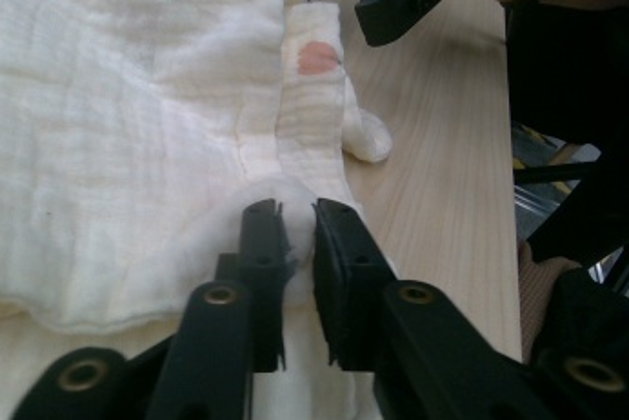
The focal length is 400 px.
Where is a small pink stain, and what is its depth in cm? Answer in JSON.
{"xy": [319, 57], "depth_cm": 14.9}
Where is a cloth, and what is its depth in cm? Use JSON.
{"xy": [131, 111], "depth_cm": 11.9}
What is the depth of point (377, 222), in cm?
16.0
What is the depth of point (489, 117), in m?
0.229
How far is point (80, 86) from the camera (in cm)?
11.1
